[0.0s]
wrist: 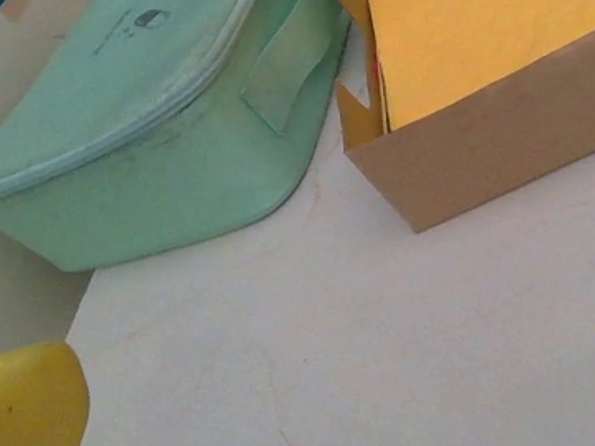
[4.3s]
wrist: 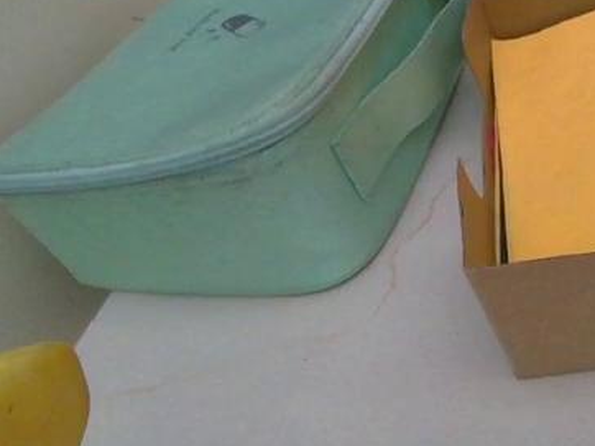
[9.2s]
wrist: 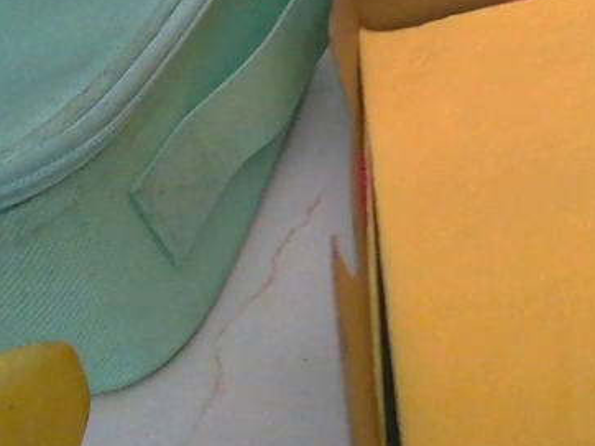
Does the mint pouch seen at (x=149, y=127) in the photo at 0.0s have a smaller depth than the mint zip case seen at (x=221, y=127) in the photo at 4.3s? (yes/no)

No.

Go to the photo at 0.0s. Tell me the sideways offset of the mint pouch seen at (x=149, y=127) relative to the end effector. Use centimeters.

12.4cm to the left.

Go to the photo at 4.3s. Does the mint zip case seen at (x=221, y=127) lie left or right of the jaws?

Left.

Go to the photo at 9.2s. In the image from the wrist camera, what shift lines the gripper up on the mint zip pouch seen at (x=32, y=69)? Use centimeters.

10.6cm to the left, 0.9cm up.

